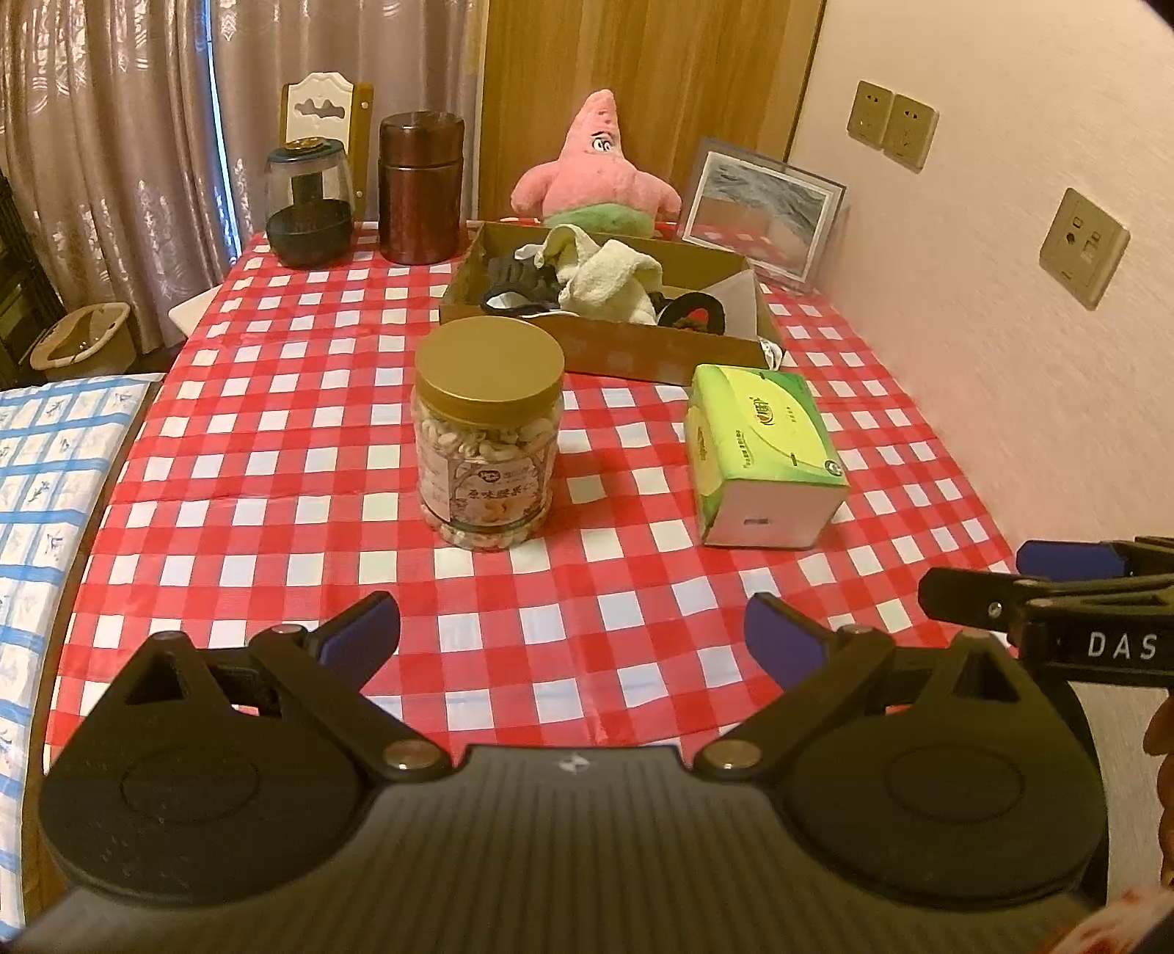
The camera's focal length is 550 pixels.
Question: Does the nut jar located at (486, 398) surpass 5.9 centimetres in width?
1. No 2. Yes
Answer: 2.

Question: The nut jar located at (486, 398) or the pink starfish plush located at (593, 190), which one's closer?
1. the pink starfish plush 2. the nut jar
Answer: 2.

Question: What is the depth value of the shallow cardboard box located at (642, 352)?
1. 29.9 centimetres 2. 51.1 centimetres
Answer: 2.

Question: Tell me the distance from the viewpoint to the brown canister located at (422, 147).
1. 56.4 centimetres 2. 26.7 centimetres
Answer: 1.

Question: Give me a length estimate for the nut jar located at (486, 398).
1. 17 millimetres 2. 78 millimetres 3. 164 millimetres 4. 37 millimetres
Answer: 3.

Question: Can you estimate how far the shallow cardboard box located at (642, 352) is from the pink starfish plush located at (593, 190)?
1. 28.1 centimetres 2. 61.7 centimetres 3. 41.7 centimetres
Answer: 1.

